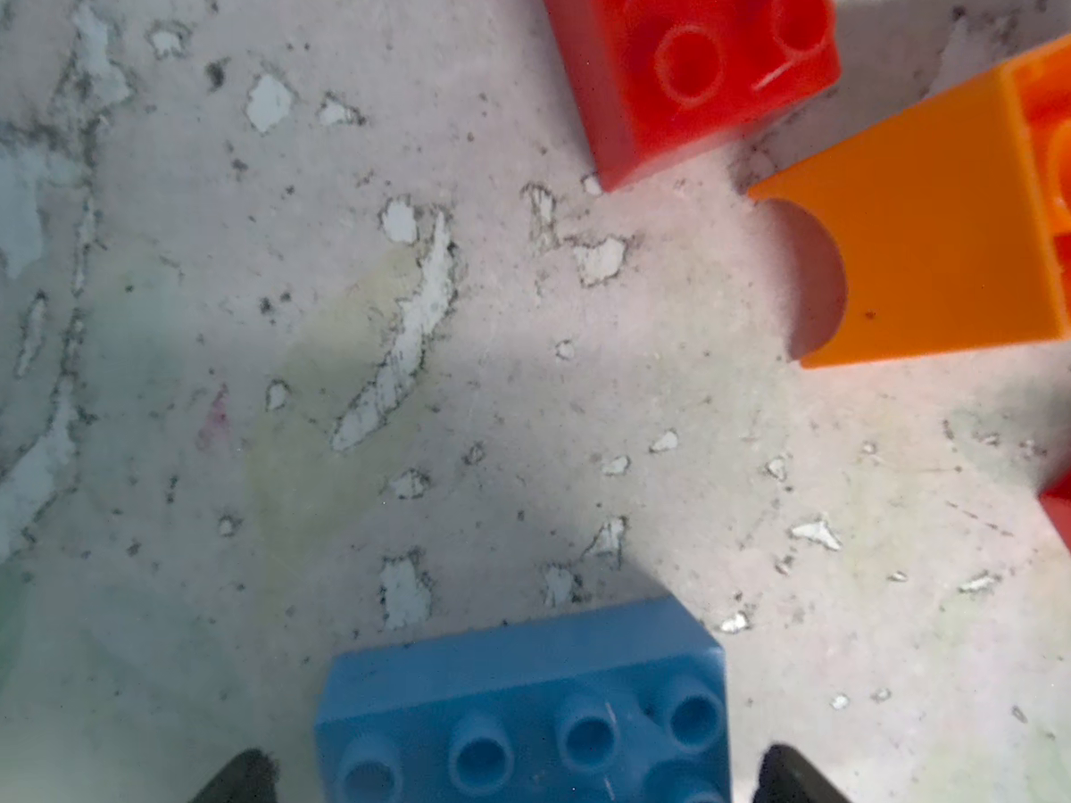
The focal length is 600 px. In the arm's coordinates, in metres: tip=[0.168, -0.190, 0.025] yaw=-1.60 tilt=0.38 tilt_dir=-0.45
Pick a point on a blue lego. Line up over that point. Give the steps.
Blue lego: pixel (525, 754)
Where the gripper would land: (513, 757)
Gap right in the picture: about 0.001 m
Gap up in the picture: about 0.005 m
Picture right, in the arm's axes = (cos(yaw), sin(yaw)) = (cos(-1.60), sin(-1.60)) = (-0.029, -1.000)
Picture up, in the arm's axes = (-sin(yaw), cos(yaw)) = (1.000, -0.029)
Move = gap right * picture right + gap up * picture up = 0.001 * (-0.029, -1.000) + 0.005 * (1.000, -0.029) = (0.005, -0.001) m
Target = tip + move = (0.168, -0.190) + (0.005, -0.001) = (0.173, -0.191) m
Length of the move = sqrt(0.005^2 + (-0.001)^2) = 0.005 m
Lined up before moving (within 0.02 m)? 0.005 < 0.02, so yes
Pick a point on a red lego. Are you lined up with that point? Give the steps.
Red lego: pixel (676, 3)
Where the gripper would land: (513, 757)
Gap right in the picture: about 0.022 m
Gap up in the picture: about 0.103 m
Picture right, in the arm's axes = (cos(yaw), sin(yaw)) = (cos(-1.60), sin(-1.60)) = (-0.029, -1.000)
Picture up, in the arm's axes = (-sin(yaw), cos(yaw)) = (1.000, -0.029)
Move = gap right * picture right + gap up * picture up = 0.022 * (-0.029, -1.000) + 0.103 * (1.000, -0.029) = (0.102, -0.025) m
Target = tip + move = (0.168, -0.190) + (0.102, -0.025) = (0.270, -0.215) m
Length of the move = sqrt(0.102^2 + (-0.025)^2) = 0.105 m
Lined up (within 0.02 m)? 0.105 >= 0.02, so no
